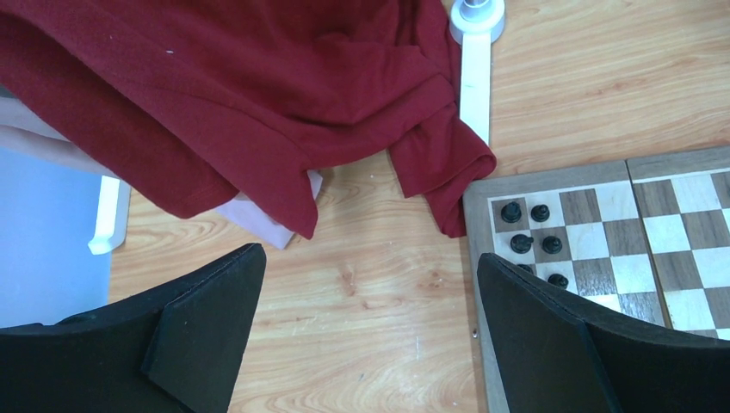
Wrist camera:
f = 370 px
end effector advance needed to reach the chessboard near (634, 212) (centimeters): 12.3
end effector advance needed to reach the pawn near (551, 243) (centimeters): 10.7
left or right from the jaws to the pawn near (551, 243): right
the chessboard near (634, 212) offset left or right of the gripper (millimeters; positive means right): 224
